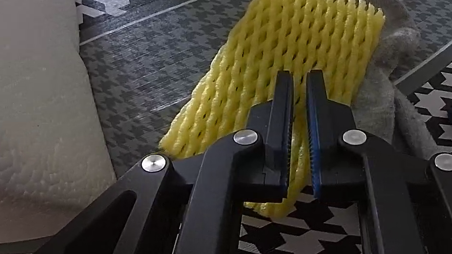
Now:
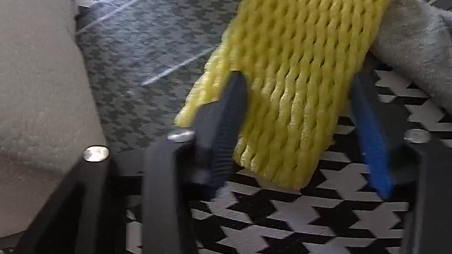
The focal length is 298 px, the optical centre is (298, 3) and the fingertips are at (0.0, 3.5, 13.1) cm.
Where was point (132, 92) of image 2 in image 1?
[141, 117]
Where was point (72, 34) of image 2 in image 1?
[77, 47]
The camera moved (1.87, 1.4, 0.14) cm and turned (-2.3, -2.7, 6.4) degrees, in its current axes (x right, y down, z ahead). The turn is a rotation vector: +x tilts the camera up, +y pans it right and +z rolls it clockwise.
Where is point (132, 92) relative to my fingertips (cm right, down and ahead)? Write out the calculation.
In image 1: (141, 117)
Lens distortion: too large to triangulate
Estimated depth ≈ 12.8 cm
Right of the camera ≈ -8.4 cm
Down from the camera ≈ 4.5 cm
From the fingertips = (right, down, depth) − fingertips = (-8.4, 4.5, 12.8) − (0.0, 3.5, 13.1) = (-8.4, 1.0, -0.3) cm
Between the fingers? no
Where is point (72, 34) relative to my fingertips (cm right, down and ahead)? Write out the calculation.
In image 1: (77, 47)
Lens distortion: too large to triangulate
Estimated depth ≈ 14.0 cm
Right of the camera ≈ -13.6 cm
Down from the camera ≈ 1.9 cm
From the fingertips = (right, down, depth) − fingertips = (-13.6, 1.9, 14.0) − (0.0, 3.5, 13.1) = (-13.6, -1.6, 0.9) cm
Between the fingers? no
